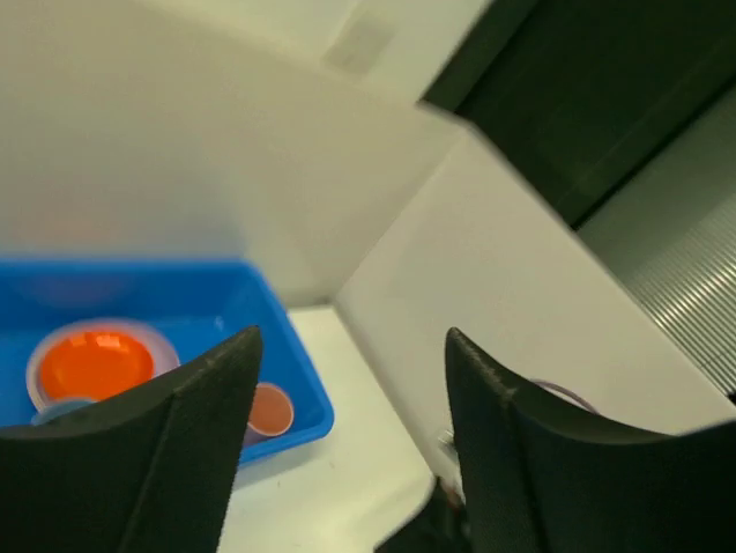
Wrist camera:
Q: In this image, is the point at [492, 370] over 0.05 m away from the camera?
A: yes
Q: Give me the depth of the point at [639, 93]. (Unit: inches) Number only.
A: 70.6
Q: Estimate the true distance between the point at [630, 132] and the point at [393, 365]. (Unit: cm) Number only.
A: 147.2
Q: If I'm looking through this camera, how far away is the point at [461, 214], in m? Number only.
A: 0.944
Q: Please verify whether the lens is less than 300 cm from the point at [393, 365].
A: yes
